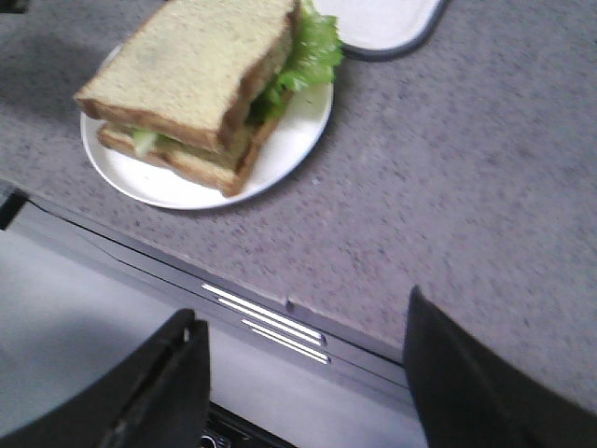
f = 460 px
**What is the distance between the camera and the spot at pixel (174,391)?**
Approx. 9.0 cm.

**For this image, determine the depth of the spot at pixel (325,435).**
Approx. 107.4 cm.

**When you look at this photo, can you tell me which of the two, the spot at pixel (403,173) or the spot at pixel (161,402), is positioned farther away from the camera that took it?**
The spot at pixel (403,173).

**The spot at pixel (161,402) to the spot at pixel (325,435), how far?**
Approx. 110.5 cm.

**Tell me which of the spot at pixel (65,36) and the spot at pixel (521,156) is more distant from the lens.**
The spot at pixel (65,36).

